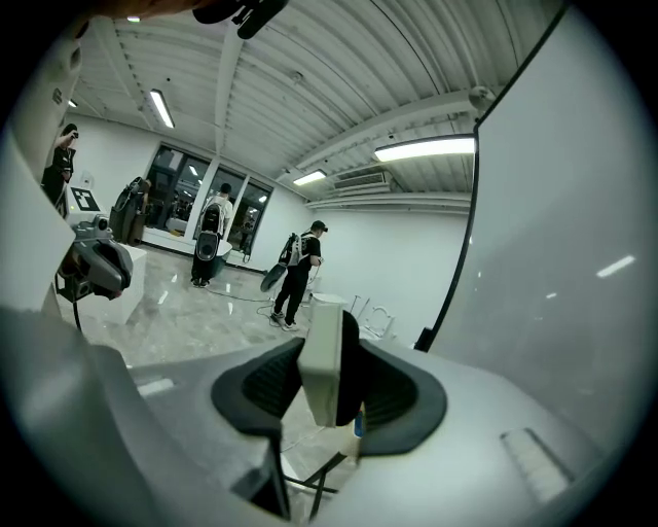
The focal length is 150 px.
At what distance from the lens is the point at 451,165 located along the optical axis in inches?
60.59

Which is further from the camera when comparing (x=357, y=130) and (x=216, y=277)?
(x=216, y=277)

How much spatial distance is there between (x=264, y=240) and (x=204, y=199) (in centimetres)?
205.5

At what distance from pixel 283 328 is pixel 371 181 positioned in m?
2.788

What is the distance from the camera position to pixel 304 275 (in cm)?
210.3

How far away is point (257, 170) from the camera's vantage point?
379.1cm

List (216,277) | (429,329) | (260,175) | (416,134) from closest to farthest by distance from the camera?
(429,329), (416,134), (216,277), (260,175)

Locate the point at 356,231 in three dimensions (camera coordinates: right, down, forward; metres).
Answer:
(0.630, -0.741, 3.530)

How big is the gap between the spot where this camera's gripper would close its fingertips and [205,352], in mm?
1746

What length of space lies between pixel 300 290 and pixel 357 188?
2267 millimetres

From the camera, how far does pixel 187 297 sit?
1780 mm

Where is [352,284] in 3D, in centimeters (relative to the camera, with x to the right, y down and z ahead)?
(48.2, 45.2, 320.9)

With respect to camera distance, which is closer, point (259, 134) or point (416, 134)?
point (416, 134)

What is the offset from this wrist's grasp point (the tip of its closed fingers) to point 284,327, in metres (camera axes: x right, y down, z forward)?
(-0.666, 0.921, 2.083)

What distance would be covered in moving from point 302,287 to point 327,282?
1.668 m

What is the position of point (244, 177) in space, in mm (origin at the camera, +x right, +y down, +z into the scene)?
(-2430, -2447, 3801)

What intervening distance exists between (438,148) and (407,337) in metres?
2.485

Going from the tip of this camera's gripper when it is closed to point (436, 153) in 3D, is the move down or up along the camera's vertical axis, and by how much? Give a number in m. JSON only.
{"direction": "up", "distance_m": 1.136}

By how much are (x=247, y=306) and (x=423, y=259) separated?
2.991m

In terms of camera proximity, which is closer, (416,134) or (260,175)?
(416,134)

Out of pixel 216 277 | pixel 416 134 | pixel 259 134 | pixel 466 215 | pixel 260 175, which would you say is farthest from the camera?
pixel 260 175

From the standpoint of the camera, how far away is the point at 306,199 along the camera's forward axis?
483.1 centimetres

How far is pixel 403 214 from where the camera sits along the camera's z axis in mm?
2718

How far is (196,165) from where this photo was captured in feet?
9.833

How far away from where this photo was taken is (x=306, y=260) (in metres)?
2.065

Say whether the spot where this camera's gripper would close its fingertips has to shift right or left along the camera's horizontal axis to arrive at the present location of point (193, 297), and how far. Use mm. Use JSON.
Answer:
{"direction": "left", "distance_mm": 2021}

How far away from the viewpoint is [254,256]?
4.397 metres
